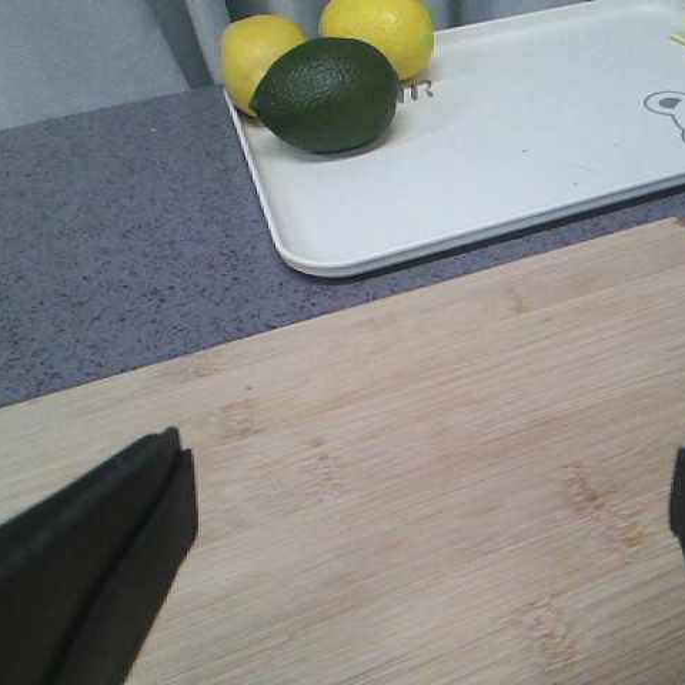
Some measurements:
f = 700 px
Would a robot that picked up the wooden cutting board at pixel (473,428) and carried it to the tray at pixel (547,141) need to move it farther from the camera or closer to the camera? -> farther
As seen in this image, should the gripper go up or down to move away from the tray at pixel (547,141)? -> down
With the tray at pixel (547,141) as the fixed target, is the wooden cutting board at pixel (473,428) moved down or up in the image? -> up
left or right: which way must the tray at pixel (547,141) shift to be centred horizontally in the frame? -> left
